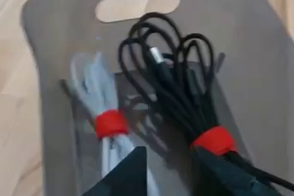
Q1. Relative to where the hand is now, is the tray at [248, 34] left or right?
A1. right

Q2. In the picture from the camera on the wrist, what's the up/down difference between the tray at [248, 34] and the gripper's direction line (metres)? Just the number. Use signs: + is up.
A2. +0.041

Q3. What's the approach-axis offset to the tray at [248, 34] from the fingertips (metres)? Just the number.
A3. 0.090

